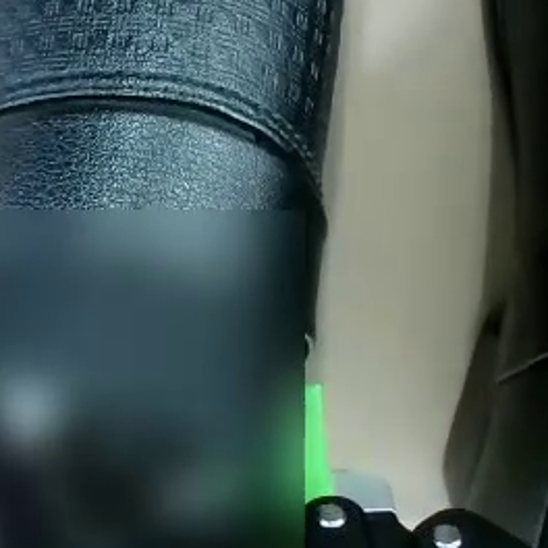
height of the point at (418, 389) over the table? 0.0 centimetres
